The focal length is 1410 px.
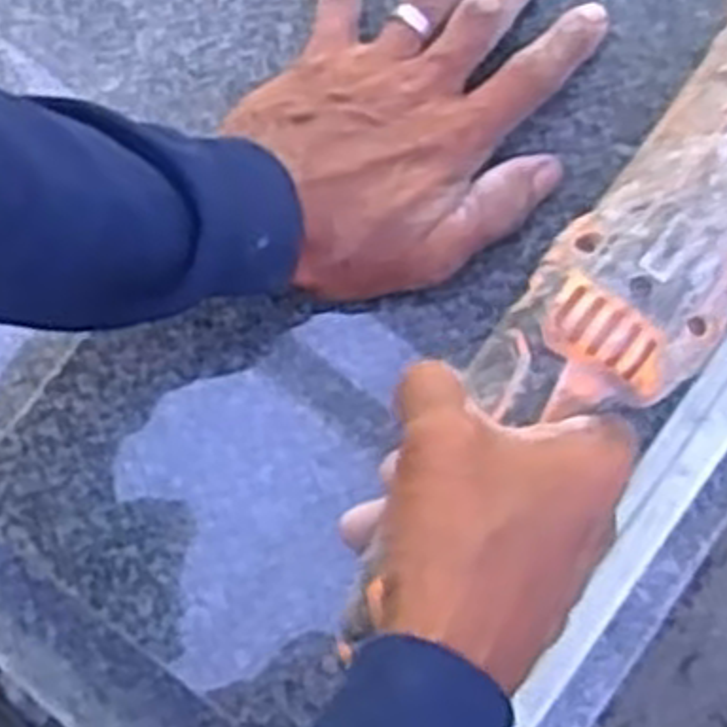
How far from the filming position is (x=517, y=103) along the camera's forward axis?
0.55m

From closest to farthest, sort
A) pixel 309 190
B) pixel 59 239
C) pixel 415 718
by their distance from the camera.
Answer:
pixel 415 718, pixel 59 239, pixel 309 190

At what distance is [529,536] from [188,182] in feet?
0.56

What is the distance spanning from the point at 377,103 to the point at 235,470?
153 mm

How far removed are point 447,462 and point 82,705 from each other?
199 millimetres

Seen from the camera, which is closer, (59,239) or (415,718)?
(415,718)

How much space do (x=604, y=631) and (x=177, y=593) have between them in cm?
16.1

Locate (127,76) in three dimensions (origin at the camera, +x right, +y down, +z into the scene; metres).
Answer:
(-0.102, -0.124, 0.611)

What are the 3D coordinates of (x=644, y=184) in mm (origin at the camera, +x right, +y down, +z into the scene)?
(99, -63, 492)

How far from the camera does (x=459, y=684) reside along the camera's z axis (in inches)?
16.36

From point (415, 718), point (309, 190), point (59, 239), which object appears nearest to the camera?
point (415, 718)

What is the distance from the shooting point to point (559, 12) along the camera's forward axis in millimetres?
573

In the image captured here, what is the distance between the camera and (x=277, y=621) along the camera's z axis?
1.782 feet

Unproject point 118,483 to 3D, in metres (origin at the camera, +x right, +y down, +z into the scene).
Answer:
(-0.094, 0.046, 0.558)

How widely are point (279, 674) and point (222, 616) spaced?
3.1cm

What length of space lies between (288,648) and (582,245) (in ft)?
0.61

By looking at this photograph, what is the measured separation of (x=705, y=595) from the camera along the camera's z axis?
1.907ft

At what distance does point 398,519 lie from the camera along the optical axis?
0.45 meters

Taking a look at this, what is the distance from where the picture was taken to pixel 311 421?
55.5cm

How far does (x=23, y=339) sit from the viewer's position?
0.59 metres

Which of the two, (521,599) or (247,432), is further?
(247,432)

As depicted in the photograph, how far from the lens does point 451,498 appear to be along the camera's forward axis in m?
0.44

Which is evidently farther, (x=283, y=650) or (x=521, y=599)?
(x=283, y=650)
